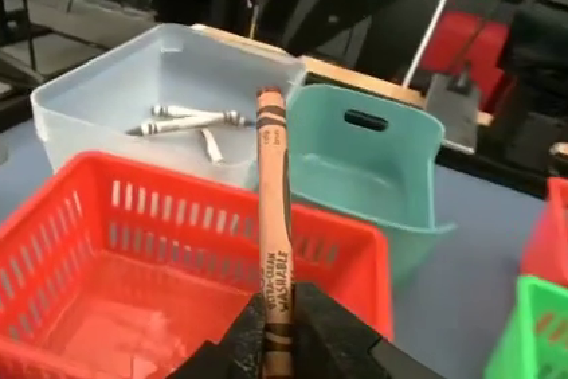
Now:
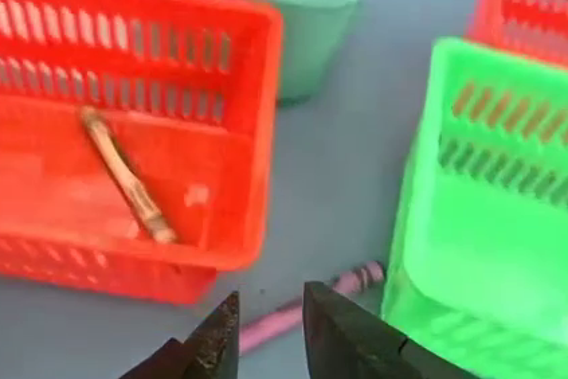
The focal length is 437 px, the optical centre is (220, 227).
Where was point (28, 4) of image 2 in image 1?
[180, 199]
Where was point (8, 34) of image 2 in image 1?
[153, 216]
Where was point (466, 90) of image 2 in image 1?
[546, 317]
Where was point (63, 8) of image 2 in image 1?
[207, 205]
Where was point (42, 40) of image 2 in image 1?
[179, 223]
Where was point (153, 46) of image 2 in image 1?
hidden
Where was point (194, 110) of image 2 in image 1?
hidden
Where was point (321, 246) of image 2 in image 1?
out of view
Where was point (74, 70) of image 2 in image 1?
[200, 249]
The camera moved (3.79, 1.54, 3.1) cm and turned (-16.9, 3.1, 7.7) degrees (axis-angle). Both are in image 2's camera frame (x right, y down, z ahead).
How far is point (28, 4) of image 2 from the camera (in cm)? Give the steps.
Match in image 1: (180, 199)
Lens distortion: small
With the camera's turn undone = (180, 199) rotated by (16.9, -3.1, -7.7) degrees = (140, 71)
Shift in x = 140 - 28 = 112 px
Pixels from centre = 140 - 220 = -80 px
Depth = (focal length * move right - pixels from centre * move ahead) / shift = (437 * 3.79 - (-80) * 3.1) / 112 = (1656.23 - (-248)) / 112 = 1904.23 / 112 = 17.0 cm
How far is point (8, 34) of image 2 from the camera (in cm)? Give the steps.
Match in image 1: (153, 216)
Lens distortion: small
With the camera's turn undone = (153, 216) rotated by (16.9, -3.1, -7.7) degrees = (115, 93)
Shift in x = 115 - 8 = 107 px
Pixels from centre = 115 - 220 = -105 px
Depth = (focal length * move right - pixels from centre * move ahead) / shift = (437 * 3.79 - (-105) * 3.1) / 107 = (1656.23 - (-325.5)) / 107 = 1981.73 / 107 = 18.5 cm
